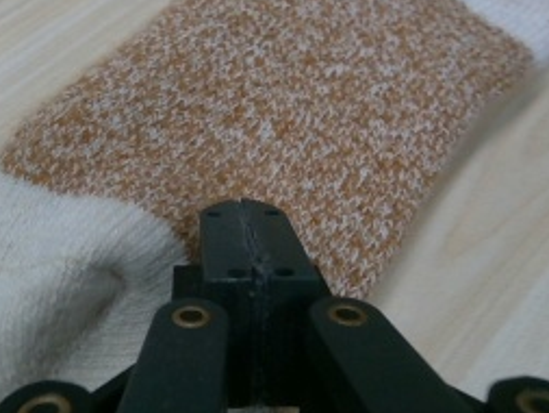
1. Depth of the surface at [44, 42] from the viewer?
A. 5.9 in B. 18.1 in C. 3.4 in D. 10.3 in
A.
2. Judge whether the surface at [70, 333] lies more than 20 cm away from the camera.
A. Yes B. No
B.
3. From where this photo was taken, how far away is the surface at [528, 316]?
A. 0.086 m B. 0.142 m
B.
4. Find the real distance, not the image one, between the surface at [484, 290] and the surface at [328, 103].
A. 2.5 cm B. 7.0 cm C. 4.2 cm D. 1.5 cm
B.
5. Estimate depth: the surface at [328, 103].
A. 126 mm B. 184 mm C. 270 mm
A.
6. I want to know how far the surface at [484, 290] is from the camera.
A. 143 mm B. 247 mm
A.
